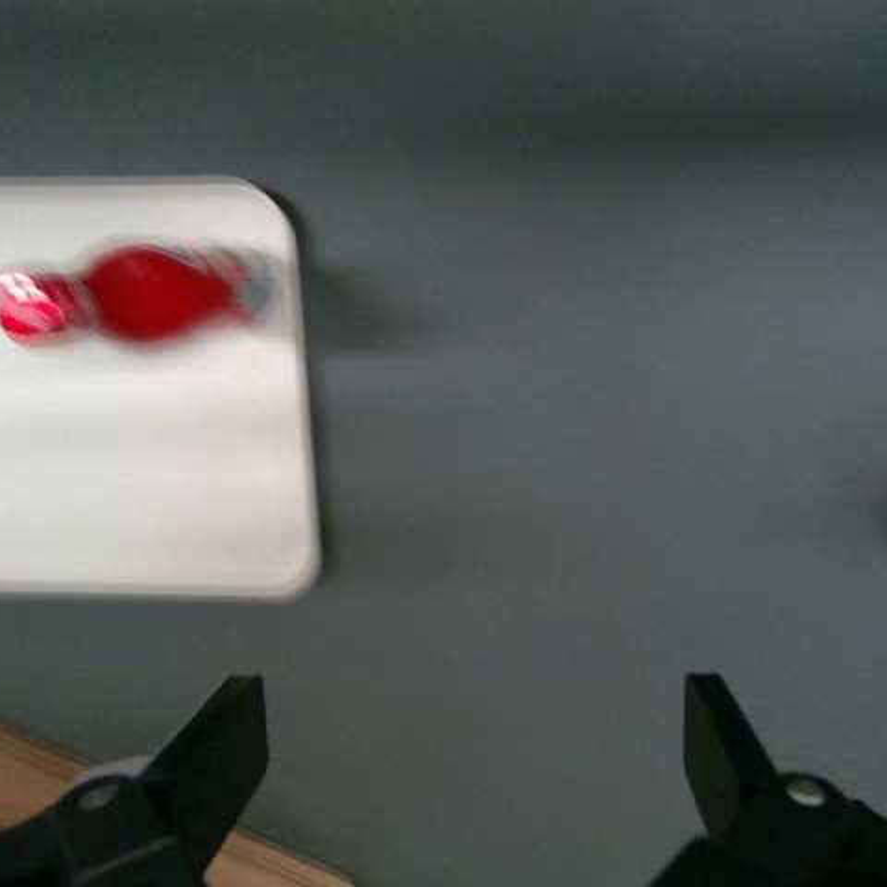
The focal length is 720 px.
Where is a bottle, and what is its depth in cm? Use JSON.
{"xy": [143, 294], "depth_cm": 31.6}
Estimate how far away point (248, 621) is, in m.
0.50
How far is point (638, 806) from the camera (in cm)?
52.6
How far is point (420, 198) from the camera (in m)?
0.42
